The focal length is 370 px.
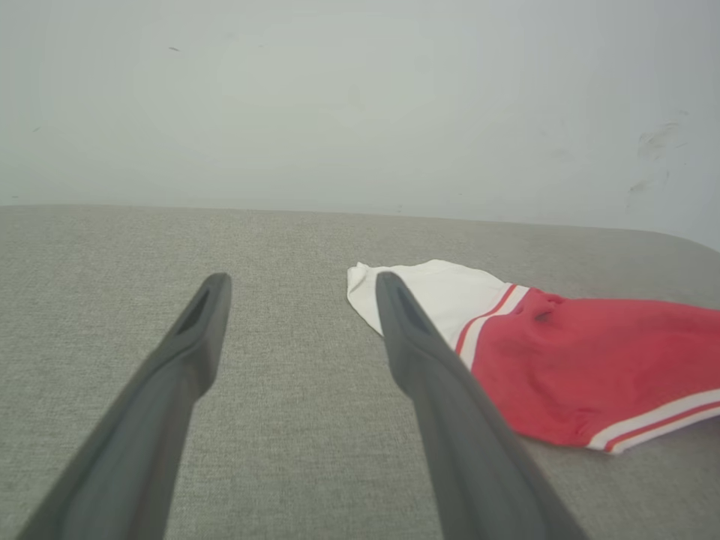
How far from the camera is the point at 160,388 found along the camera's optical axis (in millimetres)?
63

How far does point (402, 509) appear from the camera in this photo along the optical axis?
0.183 m

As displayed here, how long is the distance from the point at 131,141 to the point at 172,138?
62 millimetres

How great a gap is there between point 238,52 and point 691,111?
0.804 metres

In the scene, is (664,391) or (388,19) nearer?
(664,391)

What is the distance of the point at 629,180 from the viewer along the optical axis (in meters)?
0.748

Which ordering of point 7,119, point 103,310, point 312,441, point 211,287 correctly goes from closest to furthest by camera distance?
point 211,287 < point 312,441 < point 103,310 < point 7,119

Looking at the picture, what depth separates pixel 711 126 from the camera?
72.2 cm

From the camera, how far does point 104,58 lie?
0.442 meters

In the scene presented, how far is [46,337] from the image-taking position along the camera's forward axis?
0.215 metres

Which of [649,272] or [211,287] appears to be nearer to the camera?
[211,287]

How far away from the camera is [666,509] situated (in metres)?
0.212

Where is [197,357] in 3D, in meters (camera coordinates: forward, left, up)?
(0.073, 0.034, -0.018)

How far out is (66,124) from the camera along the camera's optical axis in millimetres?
470

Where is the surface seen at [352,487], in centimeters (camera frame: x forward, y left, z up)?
(18.5, 0.4, -10.9)

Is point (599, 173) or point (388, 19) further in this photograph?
point (599, 173)

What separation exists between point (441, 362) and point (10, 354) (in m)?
0.266

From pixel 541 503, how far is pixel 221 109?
580mm

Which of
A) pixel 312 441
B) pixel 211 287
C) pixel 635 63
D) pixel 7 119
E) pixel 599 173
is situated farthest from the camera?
pixel 599 173

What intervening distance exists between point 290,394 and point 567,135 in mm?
677

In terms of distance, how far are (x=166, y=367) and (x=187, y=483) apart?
0.140 meters

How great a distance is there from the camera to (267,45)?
485 millimetres

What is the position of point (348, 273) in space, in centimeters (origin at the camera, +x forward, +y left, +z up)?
(32.0, 1.1, -0.3)
